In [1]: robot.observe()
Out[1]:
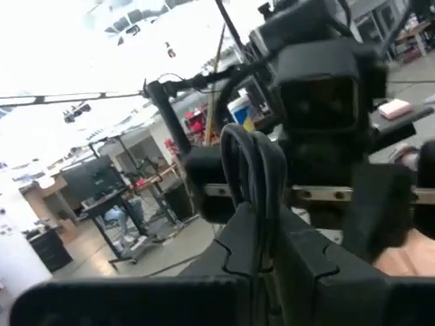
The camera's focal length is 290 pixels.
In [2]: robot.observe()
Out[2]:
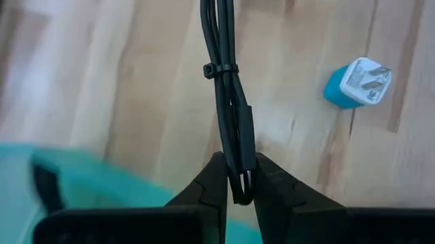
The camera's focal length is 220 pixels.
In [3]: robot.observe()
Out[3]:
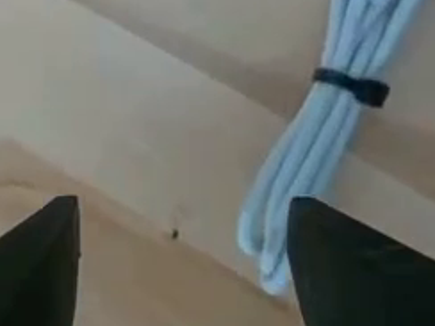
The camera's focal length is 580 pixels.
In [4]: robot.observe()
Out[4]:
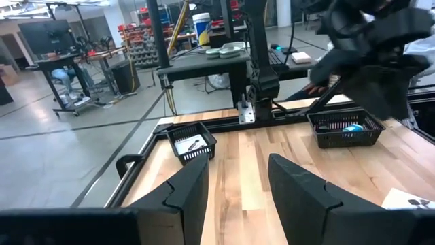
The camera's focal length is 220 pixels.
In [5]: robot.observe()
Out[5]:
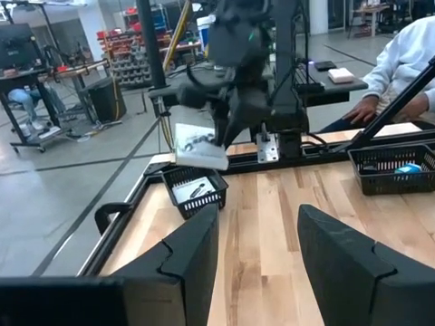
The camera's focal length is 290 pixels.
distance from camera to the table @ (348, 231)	0.08 meters.
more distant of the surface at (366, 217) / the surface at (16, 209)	The surface at (16, 209).
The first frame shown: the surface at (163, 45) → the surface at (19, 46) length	1.63 meters.
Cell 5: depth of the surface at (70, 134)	3.43 meters.
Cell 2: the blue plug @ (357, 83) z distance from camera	0.15 meters.
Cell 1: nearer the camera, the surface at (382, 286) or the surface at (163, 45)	The surface at (382, 286).
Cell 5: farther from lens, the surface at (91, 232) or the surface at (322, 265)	The surface at (91, 232).
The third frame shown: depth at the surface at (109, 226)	0.14 meters.
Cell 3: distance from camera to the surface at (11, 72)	0.14 meters.
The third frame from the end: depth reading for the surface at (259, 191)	0.14 meters.
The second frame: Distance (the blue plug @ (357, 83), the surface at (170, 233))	0.16 meters.
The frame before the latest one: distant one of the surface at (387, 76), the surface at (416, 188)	The surface at (416, 188).
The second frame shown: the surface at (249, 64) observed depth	0.18 meters.
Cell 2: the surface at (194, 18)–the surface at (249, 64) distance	0.06 meters.
